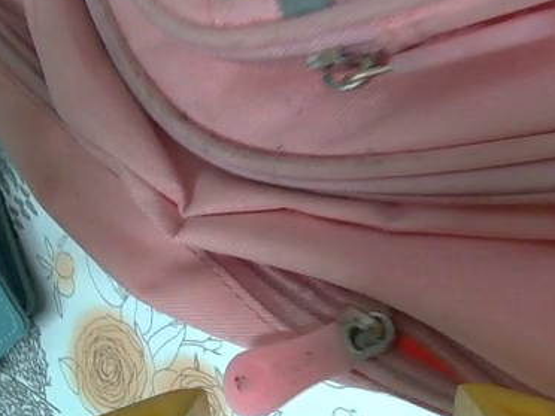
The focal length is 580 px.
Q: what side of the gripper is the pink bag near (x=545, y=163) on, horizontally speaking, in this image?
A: right
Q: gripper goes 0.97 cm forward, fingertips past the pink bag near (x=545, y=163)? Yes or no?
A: no
